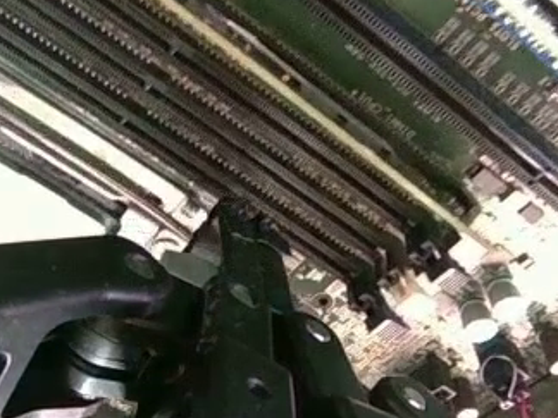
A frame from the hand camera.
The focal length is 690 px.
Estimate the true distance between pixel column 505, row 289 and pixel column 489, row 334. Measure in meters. Approx. 0.013 m.
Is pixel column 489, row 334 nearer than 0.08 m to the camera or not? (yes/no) No.
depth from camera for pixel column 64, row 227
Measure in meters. Approx. 0.167 m.
